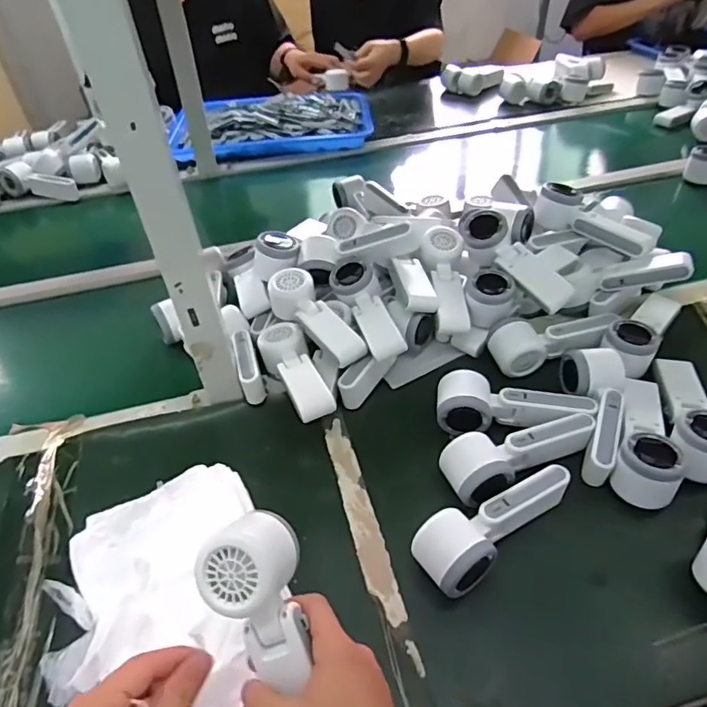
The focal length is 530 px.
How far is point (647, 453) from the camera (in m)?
0.527
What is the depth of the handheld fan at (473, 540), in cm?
49.2
